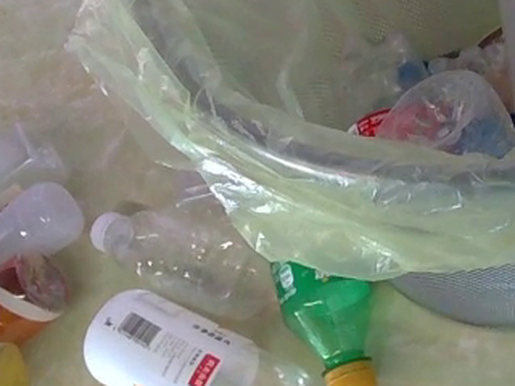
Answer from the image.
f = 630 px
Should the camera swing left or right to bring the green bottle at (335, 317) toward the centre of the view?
right
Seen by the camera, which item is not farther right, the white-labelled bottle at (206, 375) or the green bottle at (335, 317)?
the white-labelled bottle
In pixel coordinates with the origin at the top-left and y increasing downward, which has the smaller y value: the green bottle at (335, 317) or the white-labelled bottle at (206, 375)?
the green bottle
